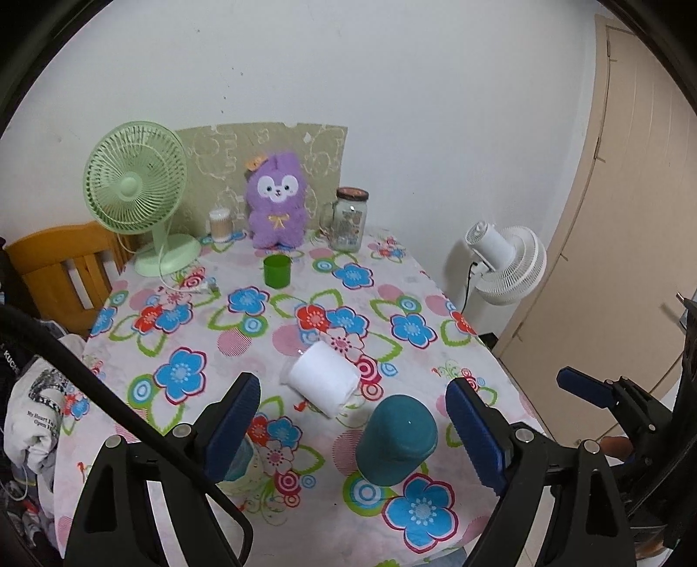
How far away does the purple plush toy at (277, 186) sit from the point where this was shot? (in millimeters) The depth of the purple plush toy at (277, 186) is 539 mm.
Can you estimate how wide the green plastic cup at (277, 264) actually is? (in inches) The physical width of the green plastic cup at (277, 264) comes out to 1.9 in.
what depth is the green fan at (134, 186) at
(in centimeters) From the lens, the green fan at (134, 186) is about 30.5 cm away.
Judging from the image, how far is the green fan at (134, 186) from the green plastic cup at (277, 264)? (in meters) From the green fan at (134, 186) to the green plastic cup at (277, 264) it is 0.316 m.
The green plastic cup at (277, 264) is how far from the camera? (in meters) In camera coordinates, the green plastic cup at (277, 264) has a depth of 0.494 m.
